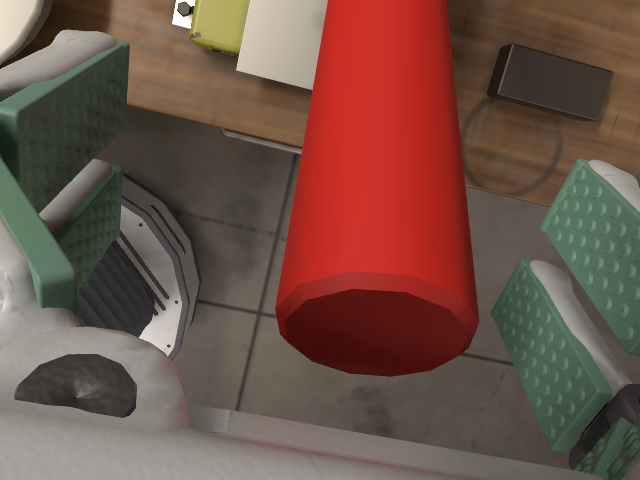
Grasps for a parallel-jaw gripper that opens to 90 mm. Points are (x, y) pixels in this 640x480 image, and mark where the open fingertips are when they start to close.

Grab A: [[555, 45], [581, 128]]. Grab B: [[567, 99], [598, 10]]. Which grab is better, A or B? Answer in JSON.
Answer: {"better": "A", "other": "finger_hits_object"}

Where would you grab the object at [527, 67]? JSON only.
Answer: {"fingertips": [[533, 120], [556, 48]]}

